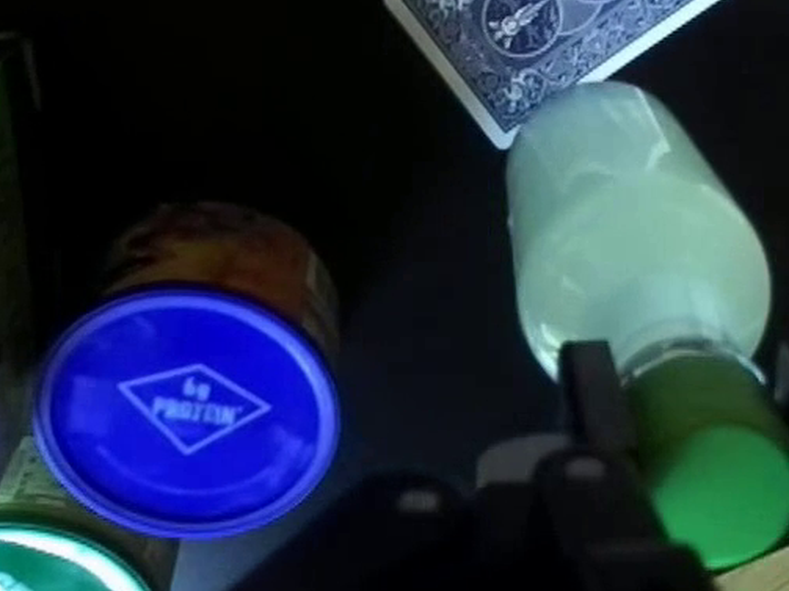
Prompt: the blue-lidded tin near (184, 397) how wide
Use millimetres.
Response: Maybe 79 millimetres.

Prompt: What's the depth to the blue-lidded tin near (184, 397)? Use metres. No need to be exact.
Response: I'd say 0.33 metres.

